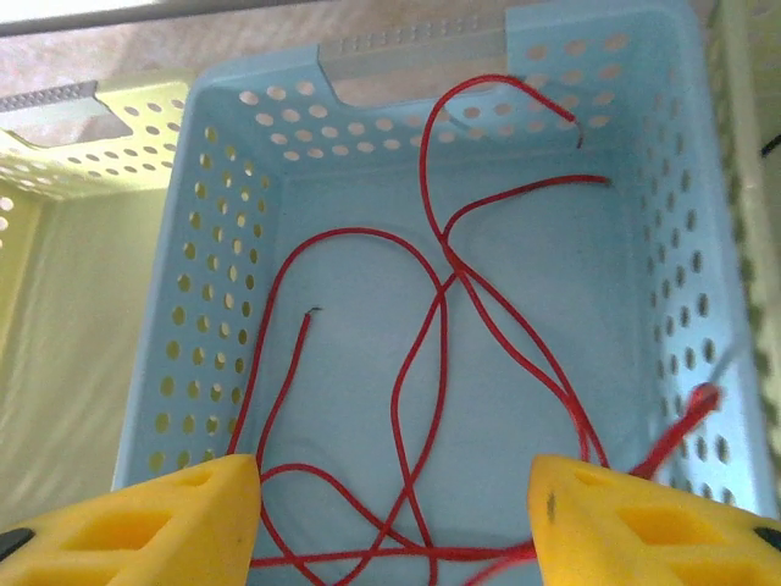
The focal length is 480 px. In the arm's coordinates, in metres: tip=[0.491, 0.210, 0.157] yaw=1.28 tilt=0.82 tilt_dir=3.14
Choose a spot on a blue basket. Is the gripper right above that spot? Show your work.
Blue basket: at (622, 271)
Spot straight below the gripper: (481, 468)
Error right in the image ~ 0.073 m
Error up in the image ~ 0.088 m
Image right, in the arm's axes = (cos(yaw), sin(yaw)) = (cos(1.28), sin(1.28)) = (0.287, 0.958)
Image up, in the arm's axes = (-sin(yaw), cos(yaw)) = (-0.958, 0.287)
Move = error right * image right + error up * image up = 0.073 * (0.287, 0.958) + 0.088 * (-0.958, 0.287) = (-0.063, 0.095) m
Goal = tip + move = (0.491, 0.210) + (-0.063, 0.095) = (0.428, 0.305) m
Length of the move = sqrt((-0.063)**2 + 0.095**2) = 0.114 m
Lined up (within 0.02 m)? 0.114 >= 0.02, so no
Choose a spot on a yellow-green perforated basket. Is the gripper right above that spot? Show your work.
Yellow-green perforated basket: at (745, 51)
Spot straight below the gripper: (481, 468)
Error right in the image ~ 0.107 m
Error up in the image ~ 0.133 m
Image right, in the arm's axes = (cos(yaw), sin(yaw)) = (cos(1.28), sin(1.28)) = (0.287, 0.958)
Image up, in the arm's axes = (-sin(yaw), cos(yaw)) = (-0.958, 0.287)
Move = error right * image right + error up * image up = 0.107 * (0.287, 0.958) + 0.133 * (-0.958, 0.287) = (-0.097, 0.141) m
Goal = tip + move = (0.491, 0.210) + (-0.097, 0.141) = (0.394, 0.351) m
Length of the move = sqrt((-0.097)**2 + 0.141**2) = 0.171 m
Lined up (within 0.02 m)? 0.171 >= 0.02, so no
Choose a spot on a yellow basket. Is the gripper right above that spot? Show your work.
Yellow basket: at (79, 204)
Spot straight below the gripper: (481, 468)
Error right in the image ~ -0.271 m
Error up in the image ~ 0.179 m
Image right, in the arm's axes = (cos(yaw), sin(yaw)) = (cos(1.28), sin(1.28)) = (0.287, 0.958)
Image up, in the arm's axes = (-sin(yaw), cos(yaw)) = (-0.958, 0.287)
Move = error right * image right + error up * image up = -0.271 * (0.287, 0.958) + 0.179 * (-0.958, 0.287) = (-0.249, -0.208) m
Goal = tip + move = (0.491, 0.210) + (-0.249, -0.208) = (0.242, 0.002) m
Length of the move = sqrt((-0.249)**2 + (-0.208)**2) = 0.324 m
Lined up (within 0.02 m)? 0.324 >= 0.02, so no
